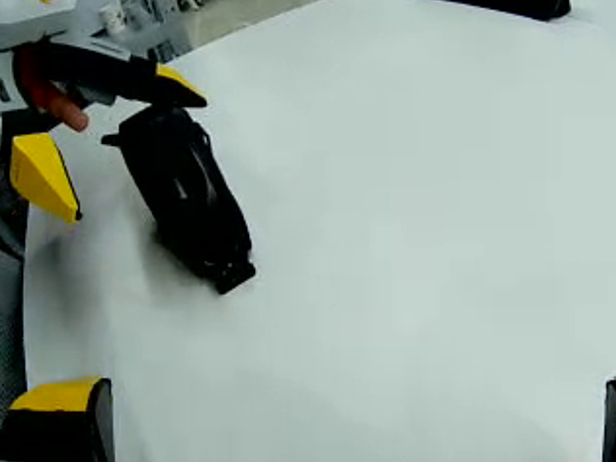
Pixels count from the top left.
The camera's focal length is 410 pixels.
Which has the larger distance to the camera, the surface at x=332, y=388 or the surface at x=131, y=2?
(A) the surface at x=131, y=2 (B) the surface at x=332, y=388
A

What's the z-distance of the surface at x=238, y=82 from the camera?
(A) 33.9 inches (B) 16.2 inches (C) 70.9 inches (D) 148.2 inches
B

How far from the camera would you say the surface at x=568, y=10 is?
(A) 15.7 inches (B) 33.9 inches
A

